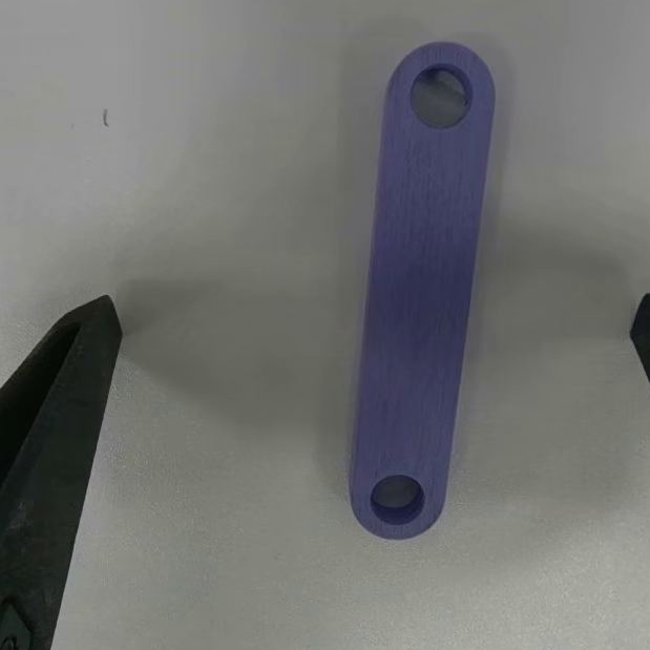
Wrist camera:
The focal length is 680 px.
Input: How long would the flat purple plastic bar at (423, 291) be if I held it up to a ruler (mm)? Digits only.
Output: 87
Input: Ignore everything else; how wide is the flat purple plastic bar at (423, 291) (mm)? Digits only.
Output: 18
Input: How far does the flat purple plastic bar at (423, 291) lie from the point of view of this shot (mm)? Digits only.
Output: 118
